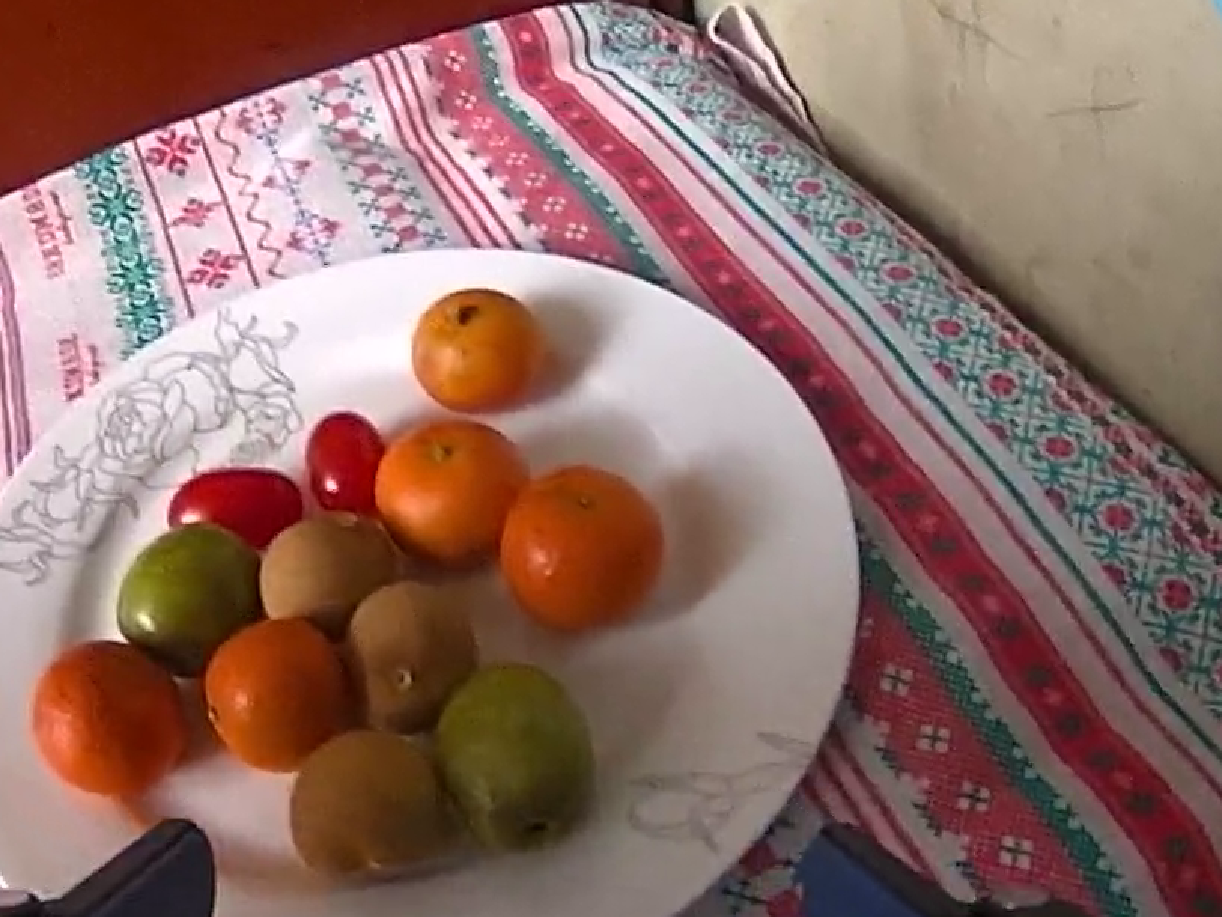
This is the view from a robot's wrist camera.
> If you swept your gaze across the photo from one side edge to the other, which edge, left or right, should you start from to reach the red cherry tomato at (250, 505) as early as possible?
left
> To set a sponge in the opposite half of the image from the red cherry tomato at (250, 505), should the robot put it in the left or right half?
right
